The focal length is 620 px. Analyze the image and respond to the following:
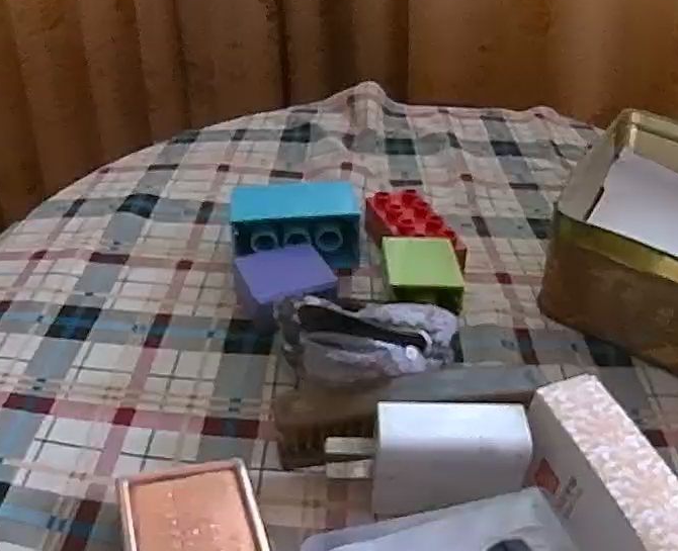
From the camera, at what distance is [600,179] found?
1.209 ft

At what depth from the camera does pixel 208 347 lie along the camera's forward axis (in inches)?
10.23

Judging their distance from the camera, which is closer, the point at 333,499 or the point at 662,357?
the point at 333,499

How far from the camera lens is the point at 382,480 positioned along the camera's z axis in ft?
0.59

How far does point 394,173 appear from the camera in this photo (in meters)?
0.41

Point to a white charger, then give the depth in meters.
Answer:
[450, 457], 0.175 meters

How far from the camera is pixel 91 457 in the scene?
0.20m

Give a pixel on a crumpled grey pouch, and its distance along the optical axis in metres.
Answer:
(369, 341), 0.217 metres

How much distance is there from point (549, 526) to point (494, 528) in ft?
0.06

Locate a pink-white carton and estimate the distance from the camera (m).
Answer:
(627, 502), 0.150 m

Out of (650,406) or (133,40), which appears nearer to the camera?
(650,406)

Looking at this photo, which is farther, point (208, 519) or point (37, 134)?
point (37, 134)

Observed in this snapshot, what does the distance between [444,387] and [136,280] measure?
16.8 centimetres

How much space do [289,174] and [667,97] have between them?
445 mm

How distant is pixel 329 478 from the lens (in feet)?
0.67

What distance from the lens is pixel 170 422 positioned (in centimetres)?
22.2

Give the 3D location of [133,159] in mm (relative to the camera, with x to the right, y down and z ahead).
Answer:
(-141, -85, 413)

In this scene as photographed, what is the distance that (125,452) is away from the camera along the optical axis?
0.678 ft

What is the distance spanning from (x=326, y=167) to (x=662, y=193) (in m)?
0.23

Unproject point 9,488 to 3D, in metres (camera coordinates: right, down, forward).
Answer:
(-0.113, 0.072, 0.182)
